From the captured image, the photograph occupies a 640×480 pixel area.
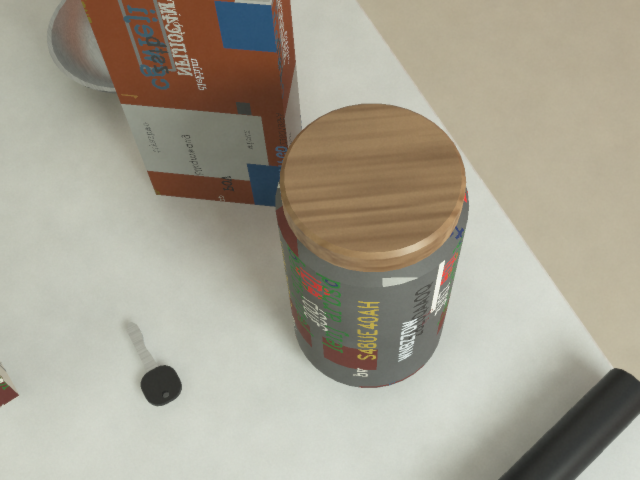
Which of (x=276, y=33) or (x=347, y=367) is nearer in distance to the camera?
(x=276, y=33)

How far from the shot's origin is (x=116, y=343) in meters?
0.471

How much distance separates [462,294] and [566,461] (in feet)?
0.365

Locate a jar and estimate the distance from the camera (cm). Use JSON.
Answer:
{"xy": [371, 240], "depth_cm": 32.8}

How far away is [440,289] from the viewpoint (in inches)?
14.62

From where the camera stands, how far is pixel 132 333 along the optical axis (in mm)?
470

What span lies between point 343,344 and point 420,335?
0.037 m

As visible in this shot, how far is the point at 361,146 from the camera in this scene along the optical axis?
349 millimetres

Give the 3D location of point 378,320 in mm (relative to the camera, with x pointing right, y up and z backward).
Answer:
(26, -35, -369)

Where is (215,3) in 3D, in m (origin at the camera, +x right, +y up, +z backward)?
(-0.045, 0.103, -0.365)

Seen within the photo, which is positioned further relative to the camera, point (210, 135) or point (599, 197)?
point (599, 197)

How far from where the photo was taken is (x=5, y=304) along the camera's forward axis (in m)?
0.485

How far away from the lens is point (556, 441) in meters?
0.411

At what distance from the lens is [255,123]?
438mm

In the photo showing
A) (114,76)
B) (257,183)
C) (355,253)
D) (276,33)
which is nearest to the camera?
(355,253)

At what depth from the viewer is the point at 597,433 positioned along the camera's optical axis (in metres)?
0.412

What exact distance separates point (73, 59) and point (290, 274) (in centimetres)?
27.0
